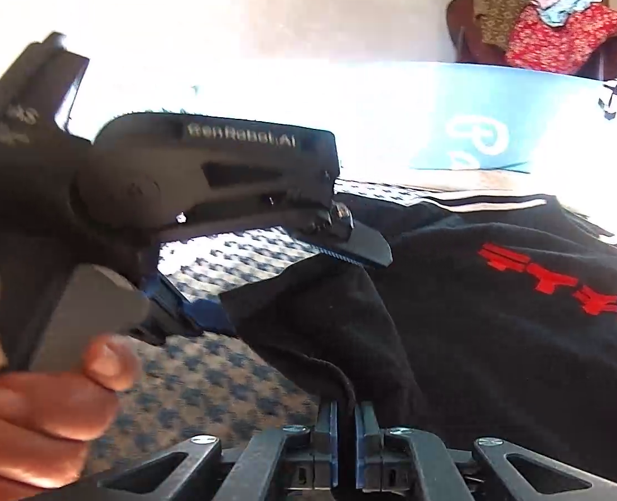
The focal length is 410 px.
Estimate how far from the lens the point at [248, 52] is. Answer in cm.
94.0 centimetres
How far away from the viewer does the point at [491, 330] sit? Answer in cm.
25.5 centimetres
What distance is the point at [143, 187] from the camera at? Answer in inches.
4.6 inches
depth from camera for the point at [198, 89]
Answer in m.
0.777 metres
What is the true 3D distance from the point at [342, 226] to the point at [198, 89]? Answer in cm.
74.1 centimetres
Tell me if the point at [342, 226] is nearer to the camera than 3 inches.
No
